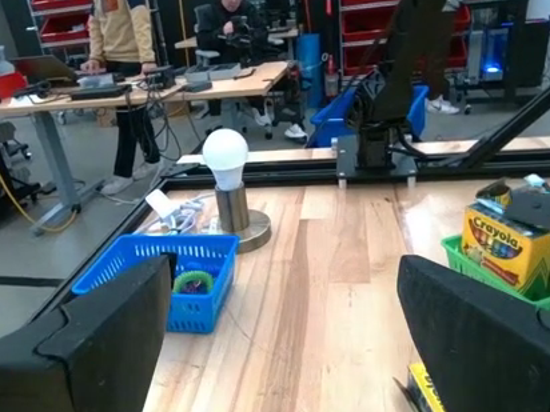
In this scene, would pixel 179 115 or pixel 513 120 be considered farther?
pixel 179 115

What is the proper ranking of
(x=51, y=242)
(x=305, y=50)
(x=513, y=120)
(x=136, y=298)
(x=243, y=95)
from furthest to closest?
(x=305, y=50), (x=51, y=242), (x=243, y=95), (x=513, y=120), (x=136, y=298)

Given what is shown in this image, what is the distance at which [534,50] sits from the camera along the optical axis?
3.56 meters

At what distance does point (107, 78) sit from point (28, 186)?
1109 millimetres

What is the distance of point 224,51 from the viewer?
227.0 centimetres

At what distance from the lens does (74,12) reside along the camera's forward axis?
4.33 meters

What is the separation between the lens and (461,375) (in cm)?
8.4

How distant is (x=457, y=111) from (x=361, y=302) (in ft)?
11.82

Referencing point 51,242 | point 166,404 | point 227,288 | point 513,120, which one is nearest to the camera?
point 166,404

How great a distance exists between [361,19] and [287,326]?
12.912 ft

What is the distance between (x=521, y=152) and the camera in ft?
2.34

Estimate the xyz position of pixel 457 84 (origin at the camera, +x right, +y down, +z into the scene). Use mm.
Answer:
(1575, -1055, 3825)

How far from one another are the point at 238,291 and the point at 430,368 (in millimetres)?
408

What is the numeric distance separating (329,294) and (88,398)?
42.2 centimetres

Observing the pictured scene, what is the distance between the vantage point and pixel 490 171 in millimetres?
681

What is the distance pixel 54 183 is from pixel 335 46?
2572 mm

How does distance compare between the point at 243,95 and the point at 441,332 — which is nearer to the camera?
the point at 441,332

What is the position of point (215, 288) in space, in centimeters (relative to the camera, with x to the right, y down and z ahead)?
(-5.7, 7.9, 41.1)

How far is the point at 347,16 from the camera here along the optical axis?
12.678 ft

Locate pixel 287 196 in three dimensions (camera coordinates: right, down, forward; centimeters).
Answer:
(1.9, -1.5, 70.1)

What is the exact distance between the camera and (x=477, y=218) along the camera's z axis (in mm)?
338

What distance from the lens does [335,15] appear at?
12.094 feet

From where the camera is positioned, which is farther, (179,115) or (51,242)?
(179,115)
